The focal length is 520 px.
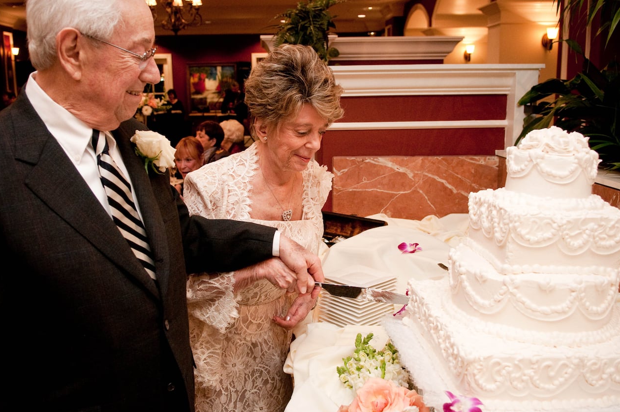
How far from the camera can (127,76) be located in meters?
1.15

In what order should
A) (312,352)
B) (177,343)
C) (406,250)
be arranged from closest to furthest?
(177,343) < (312,352) < (406,250)

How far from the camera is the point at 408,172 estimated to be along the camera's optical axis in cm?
350

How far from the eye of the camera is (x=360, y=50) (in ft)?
16.7

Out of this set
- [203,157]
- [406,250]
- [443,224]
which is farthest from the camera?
[203,157]

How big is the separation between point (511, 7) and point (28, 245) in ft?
27.7

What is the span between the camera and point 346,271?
2050mm

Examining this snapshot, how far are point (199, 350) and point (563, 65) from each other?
627 cm

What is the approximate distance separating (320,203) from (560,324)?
102cm

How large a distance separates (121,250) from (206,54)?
18003mm

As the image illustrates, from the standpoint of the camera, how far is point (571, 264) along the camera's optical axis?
1.16m

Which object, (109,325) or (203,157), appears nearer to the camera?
(109,325)

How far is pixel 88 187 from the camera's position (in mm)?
1116

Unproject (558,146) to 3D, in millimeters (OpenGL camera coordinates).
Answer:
(549, 132, -1171)

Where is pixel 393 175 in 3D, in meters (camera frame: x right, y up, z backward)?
(0.56, 0.21, -3.51)

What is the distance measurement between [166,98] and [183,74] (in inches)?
306

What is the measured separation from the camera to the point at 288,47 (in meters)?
1.76

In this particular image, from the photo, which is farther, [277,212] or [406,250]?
[406,250]

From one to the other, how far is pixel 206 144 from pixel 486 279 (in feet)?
15.0

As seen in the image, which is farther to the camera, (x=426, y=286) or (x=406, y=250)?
(x=406, y=250)

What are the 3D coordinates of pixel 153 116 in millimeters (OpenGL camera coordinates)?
(-3010, 1725, -9825)

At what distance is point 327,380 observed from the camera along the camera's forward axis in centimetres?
147

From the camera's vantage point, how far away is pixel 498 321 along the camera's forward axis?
1188mm
